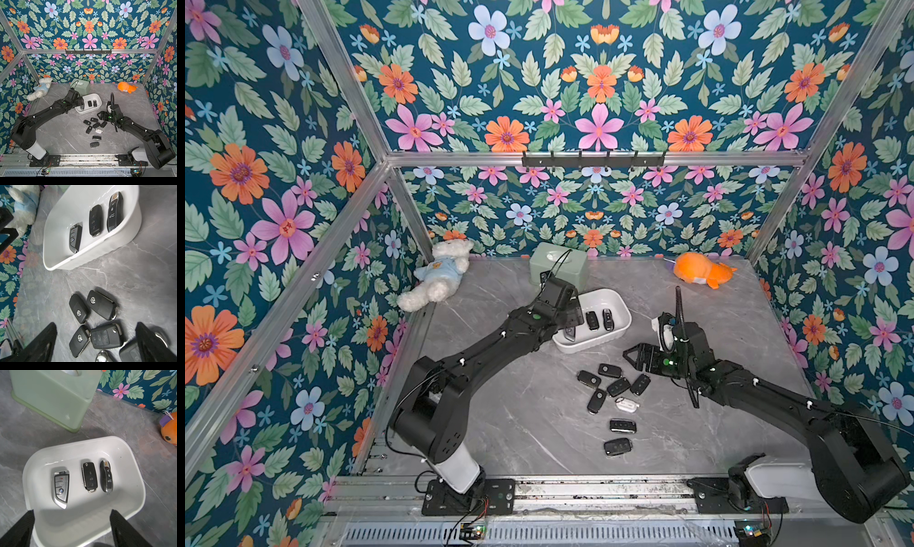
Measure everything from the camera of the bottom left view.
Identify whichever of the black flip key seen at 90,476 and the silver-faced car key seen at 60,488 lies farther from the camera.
The black flip key is deeper.
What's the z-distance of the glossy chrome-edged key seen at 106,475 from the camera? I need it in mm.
Somewhere near 260 mm.
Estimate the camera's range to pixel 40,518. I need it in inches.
Roughly 7.5 in from the viewpoint.
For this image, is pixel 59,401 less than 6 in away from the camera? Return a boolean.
false
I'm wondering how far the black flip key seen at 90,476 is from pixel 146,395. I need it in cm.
Looks like 39.1 cm.
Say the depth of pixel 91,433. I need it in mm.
Estimated at 300 mm.
